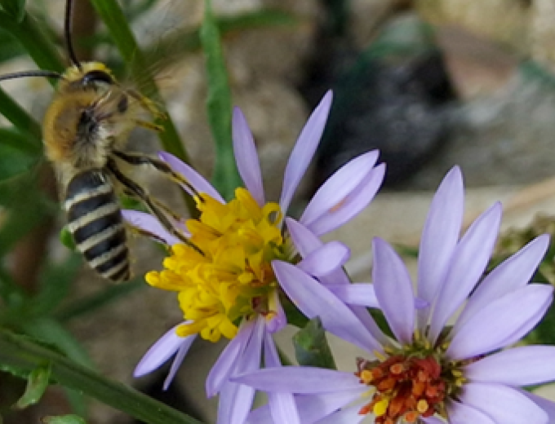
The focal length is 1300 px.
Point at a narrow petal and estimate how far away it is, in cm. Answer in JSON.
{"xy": [440, 238], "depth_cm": 10.2}
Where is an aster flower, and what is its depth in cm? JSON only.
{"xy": [246, 261], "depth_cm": 11.4}
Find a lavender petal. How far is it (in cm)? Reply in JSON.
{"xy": [466, 267], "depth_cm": 10.1}
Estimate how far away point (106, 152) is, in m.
0.125
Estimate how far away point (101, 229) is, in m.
0.119
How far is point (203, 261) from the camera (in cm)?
11.6
